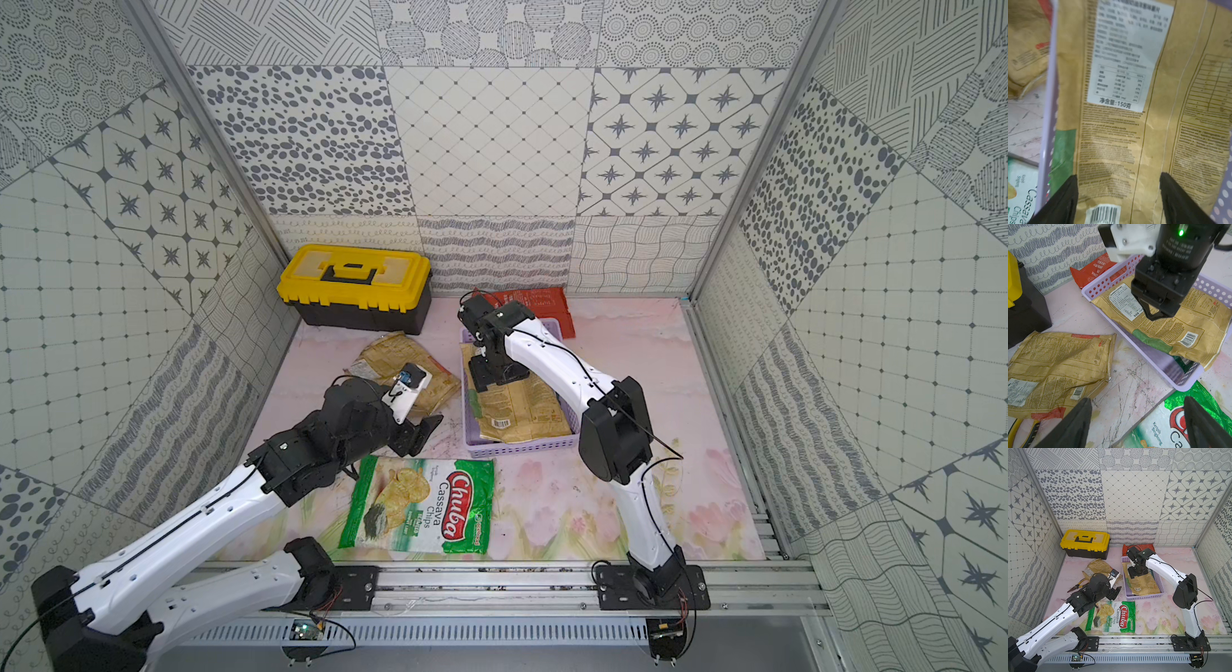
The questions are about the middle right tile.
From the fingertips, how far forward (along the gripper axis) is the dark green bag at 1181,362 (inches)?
7.3in
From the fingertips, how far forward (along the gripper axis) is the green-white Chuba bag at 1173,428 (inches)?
3.3in
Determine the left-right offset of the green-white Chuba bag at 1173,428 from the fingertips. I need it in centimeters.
7.3cm to the right
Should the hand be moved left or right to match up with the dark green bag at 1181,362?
Right
